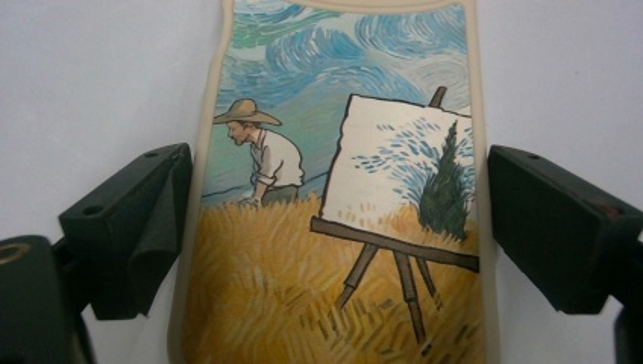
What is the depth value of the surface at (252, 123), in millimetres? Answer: 88 millimetres
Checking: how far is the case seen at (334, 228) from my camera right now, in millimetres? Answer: 81 millimetres
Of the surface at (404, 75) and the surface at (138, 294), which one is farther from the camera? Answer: The surface at (404, 75)
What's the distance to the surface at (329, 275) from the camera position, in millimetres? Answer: 77 millimetres
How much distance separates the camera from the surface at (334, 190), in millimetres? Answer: 83 millimetres
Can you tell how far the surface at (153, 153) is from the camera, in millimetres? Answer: 82 millimetres
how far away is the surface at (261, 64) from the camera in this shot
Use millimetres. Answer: 94 millimetres
